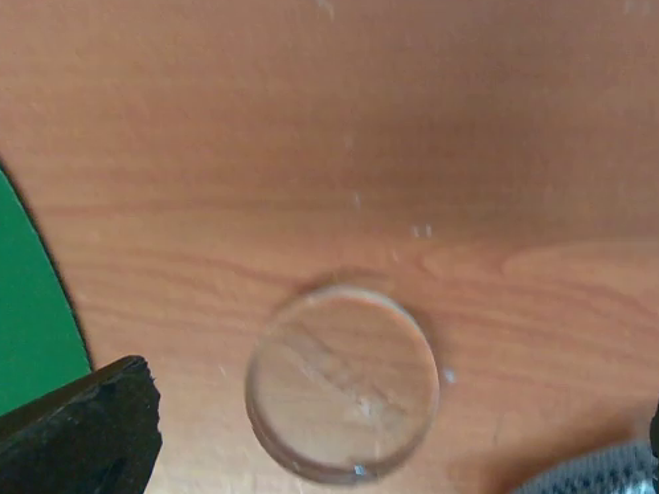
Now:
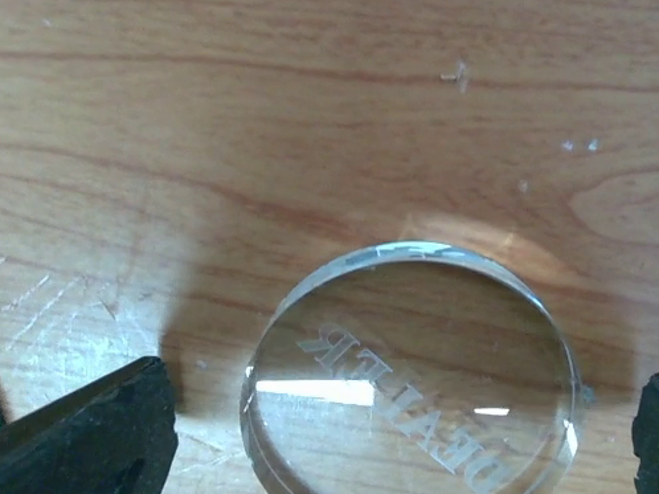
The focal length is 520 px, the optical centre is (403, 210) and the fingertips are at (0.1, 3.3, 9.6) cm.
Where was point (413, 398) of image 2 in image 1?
[343, 379]
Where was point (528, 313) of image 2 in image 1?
[407, 327]
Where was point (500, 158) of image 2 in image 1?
[381, 241]
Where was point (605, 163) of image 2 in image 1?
[437, 239]
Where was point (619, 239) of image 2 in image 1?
[451, 280]
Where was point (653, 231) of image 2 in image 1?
[468, 275]
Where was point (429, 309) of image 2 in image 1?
[350, 325]
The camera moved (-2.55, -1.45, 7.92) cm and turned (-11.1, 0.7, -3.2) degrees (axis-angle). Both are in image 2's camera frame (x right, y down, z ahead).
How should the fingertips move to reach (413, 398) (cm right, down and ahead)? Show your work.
In image 1: (343, 379)
Lens distortion: small
With the camera's turn undone = (343, 379) rotated by (11.1, -0.7, 3.2) degrees = (333, 270)
Parallax in y = 270 - 398 = -128 px
Pixels from centre = 270 - 210 = 60 px
Depth = (focal length × move down - pixels from centre × move ahead) / parallax = (520 × (-1.45) - 60 × 7.92) / (-128) = (-754 - 475.2) / (-128) = -1229.2 / (-128) = 9.6 cm
Right of the camera = (x - centre x) × depth / focal length = (413 - 403) × 9.6 / 520 = 0.2 cm
Down from the camera = (y - centre y) × depth / focal length = (398 - 210) × 9.6 / 520 = 3.5 cm
Offset = (right, down, depth) - fingertips = (0.2, 3.5, 9.6) - (0.1, 3.3, 9.6) = (0.1, 0.2, 0.0) cm
Would the fingertips close on that exact spot? yes
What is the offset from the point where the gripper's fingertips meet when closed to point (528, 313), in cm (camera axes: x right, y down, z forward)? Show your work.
In image 1: (407, 327)
Lens distortion: small
With the camera's turn undone = (407, 327) rotated by (11.1, -0.7, 3.2) degrees = (397, 224)
Parallax in x = 397 - 528 = -131 px
Pixels from centre = 397 - 403 = -6 px
Depth = (focal length × move right - pixels from centre × move ahead) / parallax = (520 × (-2.55) - (-6) × 7.92) / (-131) = (-1326 - (-47.52)) / (-131) = -1278.48 / (-131) = 9.8 cm
Right of the camera = (x - centre x) × depth / focal length = (528 - 403) × 9.8 / 520 = 2.4 cm
Down from the camera = (y - centre y) × depth / focal length = (313 - 210) × 9.8 / 520 = 1.9 cm
Offset = (right, down, depth) - fingertips = (2.4, 1.9, 9.8) - (0.1, 3.3, 9.6) = (2.3, -1.4, 0.2) cm
Would the fingertips close on that exact spot? maybe
